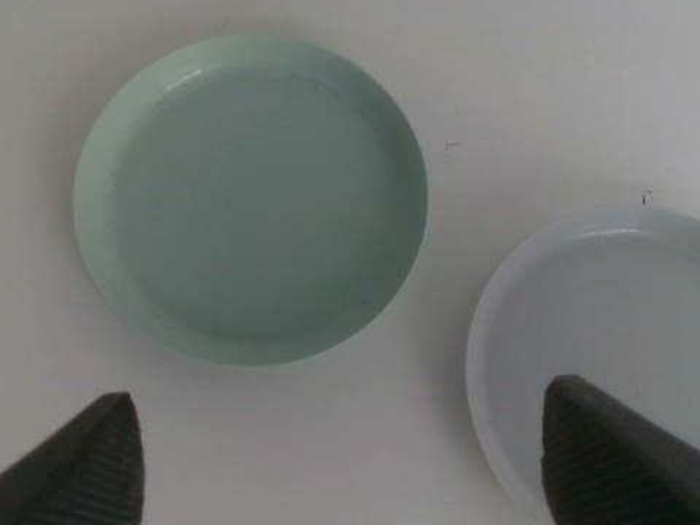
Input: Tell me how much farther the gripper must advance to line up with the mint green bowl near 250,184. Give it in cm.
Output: approx. 26.9 centimetres
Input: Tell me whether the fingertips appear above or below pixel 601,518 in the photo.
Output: above
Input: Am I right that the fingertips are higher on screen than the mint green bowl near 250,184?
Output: no
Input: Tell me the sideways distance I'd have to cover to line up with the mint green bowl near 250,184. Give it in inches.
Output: 1.9 inches to the left
